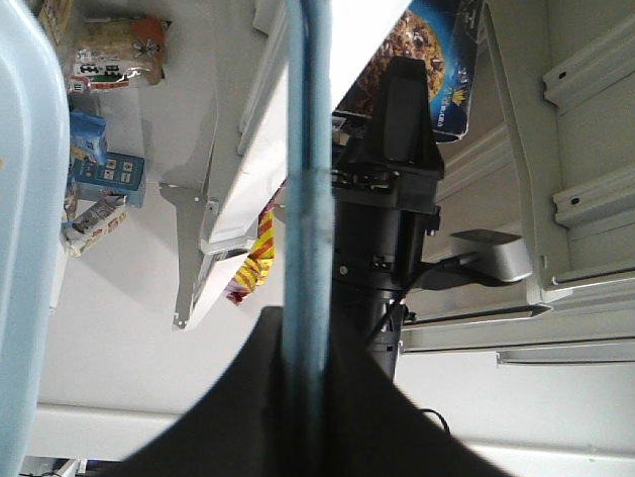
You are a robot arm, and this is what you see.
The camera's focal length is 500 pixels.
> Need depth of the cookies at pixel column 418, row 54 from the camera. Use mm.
~322 mm
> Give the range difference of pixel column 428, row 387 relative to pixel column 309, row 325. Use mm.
~1361 mm
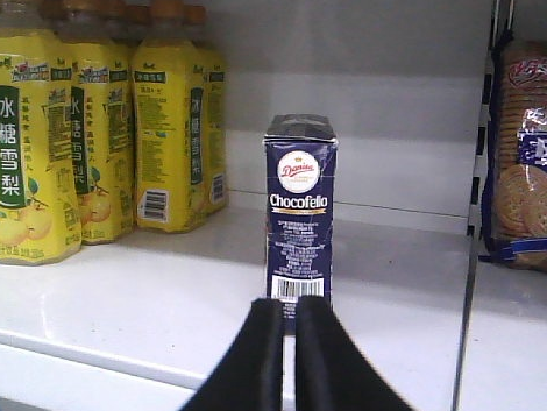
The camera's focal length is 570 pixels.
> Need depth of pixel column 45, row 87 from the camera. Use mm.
~429 mm
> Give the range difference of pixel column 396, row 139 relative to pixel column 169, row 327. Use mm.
~219 mm
